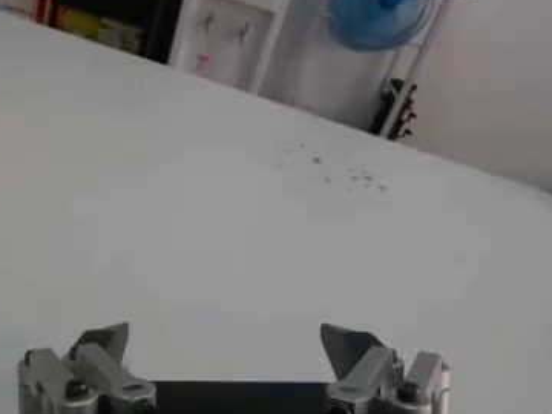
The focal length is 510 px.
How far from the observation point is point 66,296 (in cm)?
24.9

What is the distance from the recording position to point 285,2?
1.452 meters

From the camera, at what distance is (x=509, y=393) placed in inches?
12.54

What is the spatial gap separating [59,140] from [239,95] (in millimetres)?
290

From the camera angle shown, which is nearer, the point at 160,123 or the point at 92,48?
the point at 160,123

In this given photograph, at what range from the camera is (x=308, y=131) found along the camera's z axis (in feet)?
1.983

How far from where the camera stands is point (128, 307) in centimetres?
25.9

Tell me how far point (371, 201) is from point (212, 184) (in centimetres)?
16.1

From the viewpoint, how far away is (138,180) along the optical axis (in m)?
0.373

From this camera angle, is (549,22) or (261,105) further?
(549,22)

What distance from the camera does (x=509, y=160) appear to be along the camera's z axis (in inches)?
80.67

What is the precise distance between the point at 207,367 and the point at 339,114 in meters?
1.786

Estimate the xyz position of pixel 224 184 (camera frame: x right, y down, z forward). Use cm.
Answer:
(-4.4, -1.8, 41.7)

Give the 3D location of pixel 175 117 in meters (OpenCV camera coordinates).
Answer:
(-0.101, -0.089, 0.500)

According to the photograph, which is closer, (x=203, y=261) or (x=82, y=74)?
(x=203, y=261)

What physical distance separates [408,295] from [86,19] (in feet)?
5.574

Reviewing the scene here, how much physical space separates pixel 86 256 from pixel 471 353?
9.69 inches

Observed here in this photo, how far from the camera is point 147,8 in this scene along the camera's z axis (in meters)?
1.743

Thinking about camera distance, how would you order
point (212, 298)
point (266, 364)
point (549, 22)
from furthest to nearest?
point (549, 22)
point (212, 298)
point (266, 364)

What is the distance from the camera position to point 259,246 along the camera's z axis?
1.169ft

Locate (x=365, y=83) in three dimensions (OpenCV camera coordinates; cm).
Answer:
(31.3, -44.4, 190.5)

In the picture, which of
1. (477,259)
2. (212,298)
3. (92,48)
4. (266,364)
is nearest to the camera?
(266,364)

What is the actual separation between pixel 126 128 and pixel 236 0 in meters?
1.120
